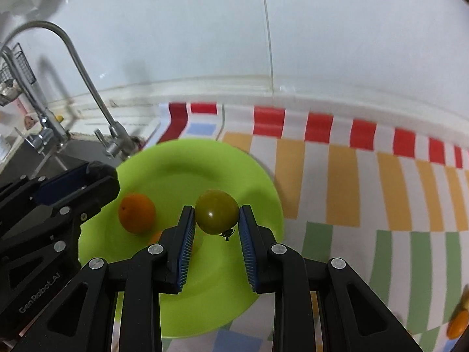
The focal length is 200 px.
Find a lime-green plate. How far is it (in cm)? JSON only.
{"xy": [174, 172], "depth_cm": 23.6}
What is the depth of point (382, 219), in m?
0.15
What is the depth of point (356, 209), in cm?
16.3
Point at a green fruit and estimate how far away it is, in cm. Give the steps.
Position in the image: (216, 209)
Endpoints: (195, 212), (238, 212)
Size in pixels = 238 - 195 = 43 px
Real size ≈ 2.5 cm
Distance from the camera = focal length * real size / size in pixels = 200 * 2.5 / 43 = 11.6 cm
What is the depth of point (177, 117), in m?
0.31
